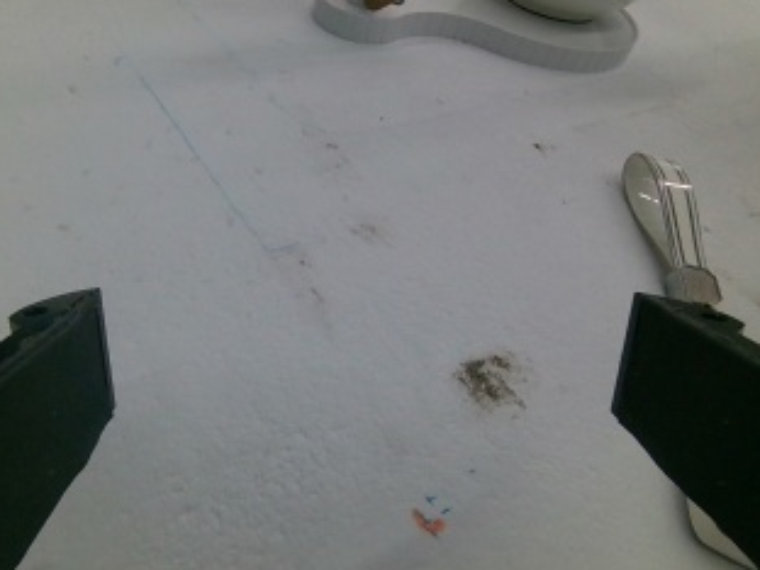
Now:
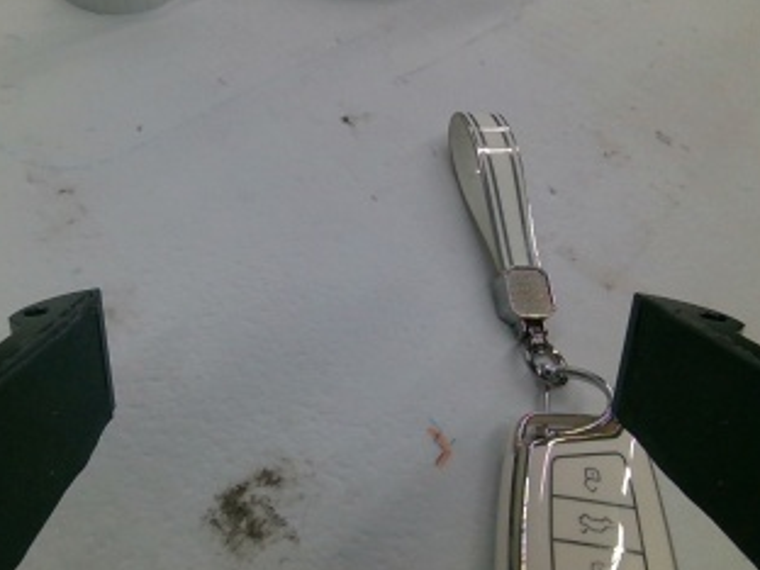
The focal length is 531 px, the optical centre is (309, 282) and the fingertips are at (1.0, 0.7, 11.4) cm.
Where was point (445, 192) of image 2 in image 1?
[618, 210]
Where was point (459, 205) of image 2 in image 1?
[630, 222]
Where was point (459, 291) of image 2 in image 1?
[634, 278]
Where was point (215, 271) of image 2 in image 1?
[447, 222]
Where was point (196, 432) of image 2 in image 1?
[442, 319]
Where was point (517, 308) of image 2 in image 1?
[690, 294]
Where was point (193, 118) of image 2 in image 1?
[420, 120]
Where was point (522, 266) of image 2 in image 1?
[694, 266]
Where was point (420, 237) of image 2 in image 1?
[601, 237]
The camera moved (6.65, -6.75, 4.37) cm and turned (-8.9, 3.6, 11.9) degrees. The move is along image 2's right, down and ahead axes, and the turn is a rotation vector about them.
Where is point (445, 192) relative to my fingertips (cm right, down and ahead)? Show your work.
Same point in image 1: (618, 210)
Lens distortion: small
Corrected for the turn = (618, 210) rotated by (8.9, -3.6, -11.9) degrees = (557, 68)
Disparity in y = 68 − 192 = -124 px
Pixels from centre = 68 − 282 = -214 px
Depth = (focal length × move down − pixels from centre × move ahead) ÷ disparity = (531 × (-6.75) − (-214) × 4.37) ÷ (-124) = (-3584.25 − (-935.18)) ÷ (-124) = -2649.07 ÷ (-124) = 21.4 cm
Right of the camera = (x − centre x) × depth ÷ focal length = (445 − 309) × 21.4 ÷ 531 = 5.5 cm
Down from the camera = (y − centre y) × depth ÷ focal length = (192 − 282) × 21.4 ÷ 531 = -3.6 cm
From the fingertips = (right, down, depth) − fingertips = (5.5, -3.6, 21.4) − (1.0, 0.7, 11.4) = (4.5, -4.3, 10.0) cm
Between the fingers? no
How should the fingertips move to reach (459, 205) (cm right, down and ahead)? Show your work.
Same point in image 1: (630, 222)
Lens distortion: small
Corrected for the turn = (630, 222) rotated by (8.9, -3.6, -11.9) degrees = (570, 78)
Disparity in y = 78 − 205 = -127 px
Pixels from centre = 78 − 282 = -204 px
Depth = (focal length × move down − pixels from centre × move ahead) ÷ disparity = (531 × (-6.75) − (-204) × 4.37) ÷ (-127) = (-3584.25 − (-891.48)) ÷ (-127) = -2692.77 ÷ (-127) = 21.2 cm
Right of the camera = (x − centre x) × depth ÷ focal length = (459 − 309) × 21.2 ÷ 531 = 6.0 cm
Down from the camera = (y − centre y) × depth ÷ focal length = (205 − 282) × 21.2 ÷ 531 = -3.1 cm
From the fingertips = (right, down, depth) − fingertips = (6.0, -3.1, 21.2) − (1.0, 0.7, 11.4) = (5.0, -3.8, 9.8) cm
Between the fingers? no
